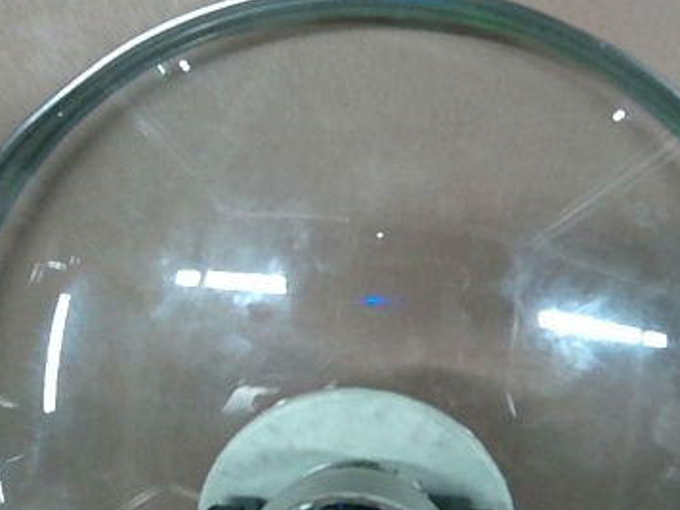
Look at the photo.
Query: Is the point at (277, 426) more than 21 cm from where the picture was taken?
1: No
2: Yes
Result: 1
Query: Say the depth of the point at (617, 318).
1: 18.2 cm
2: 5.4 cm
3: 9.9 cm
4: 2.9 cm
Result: 1
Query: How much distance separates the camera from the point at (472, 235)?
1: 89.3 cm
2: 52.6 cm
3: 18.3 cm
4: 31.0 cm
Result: 3
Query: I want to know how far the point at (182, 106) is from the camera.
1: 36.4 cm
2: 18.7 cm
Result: 2
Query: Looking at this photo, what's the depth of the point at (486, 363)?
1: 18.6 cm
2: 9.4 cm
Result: 1
